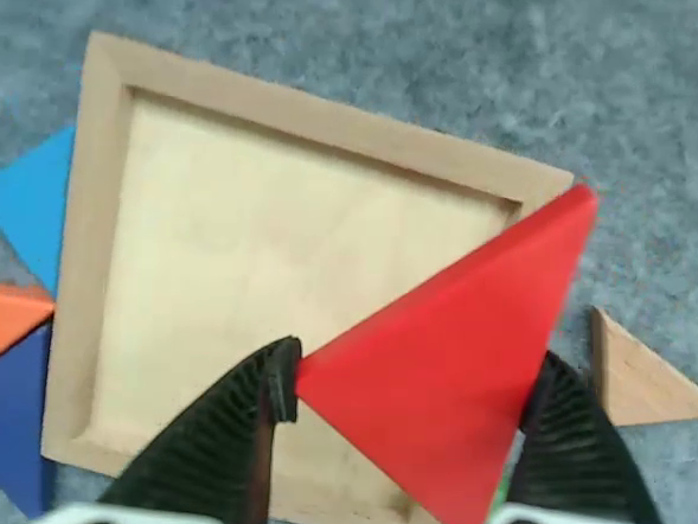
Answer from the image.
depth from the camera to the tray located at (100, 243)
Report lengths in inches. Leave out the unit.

5.6

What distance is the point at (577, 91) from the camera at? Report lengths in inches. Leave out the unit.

5.1

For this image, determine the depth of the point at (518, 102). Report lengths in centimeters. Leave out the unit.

13.2

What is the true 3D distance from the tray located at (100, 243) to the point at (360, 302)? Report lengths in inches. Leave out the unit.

2.8

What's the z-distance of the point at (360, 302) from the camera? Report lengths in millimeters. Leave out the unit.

148

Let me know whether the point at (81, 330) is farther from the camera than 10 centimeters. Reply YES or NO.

YES

